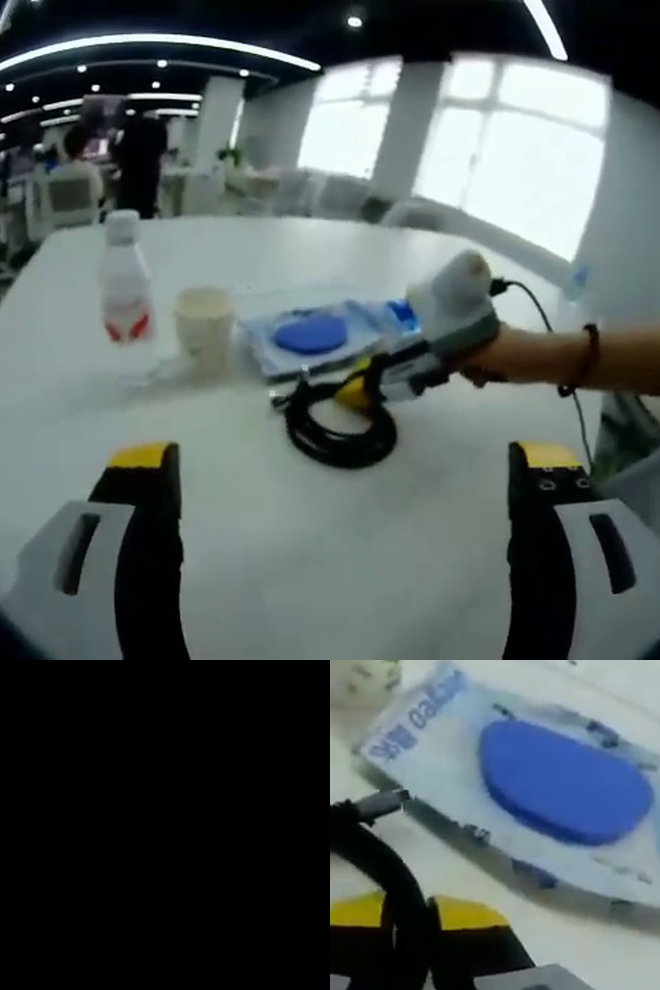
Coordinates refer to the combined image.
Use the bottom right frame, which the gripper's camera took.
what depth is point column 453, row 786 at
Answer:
about 15.5 centimetres
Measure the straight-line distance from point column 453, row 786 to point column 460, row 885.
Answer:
about 5.1 centimetres
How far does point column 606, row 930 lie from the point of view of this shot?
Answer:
about 13.7 centimetres
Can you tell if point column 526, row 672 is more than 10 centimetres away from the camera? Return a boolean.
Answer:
true
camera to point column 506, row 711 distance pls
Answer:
about 19.4 centimetres
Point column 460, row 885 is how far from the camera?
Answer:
about 13.6 centimetres
